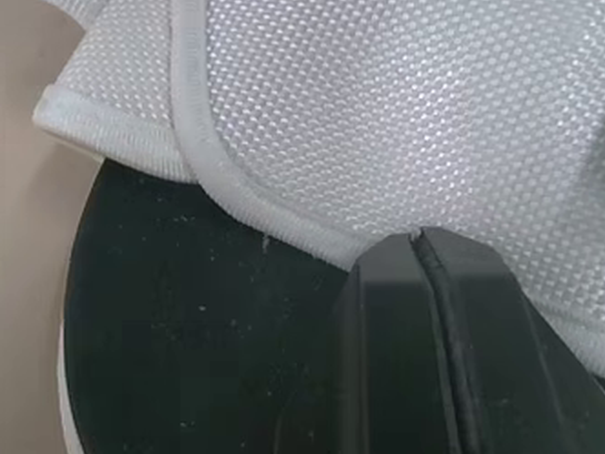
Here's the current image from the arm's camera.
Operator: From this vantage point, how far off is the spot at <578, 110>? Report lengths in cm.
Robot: 9.4 centimetres
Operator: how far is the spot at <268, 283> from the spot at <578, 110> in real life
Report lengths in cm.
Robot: 4.8 centimetres
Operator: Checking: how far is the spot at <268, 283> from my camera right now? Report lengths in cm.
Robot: 10.0 centimetres
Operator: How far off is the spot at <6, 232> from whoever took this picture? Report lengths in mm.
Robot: 157 millimetres
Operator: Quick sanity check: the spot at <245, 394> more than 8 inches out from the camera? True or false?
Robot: false
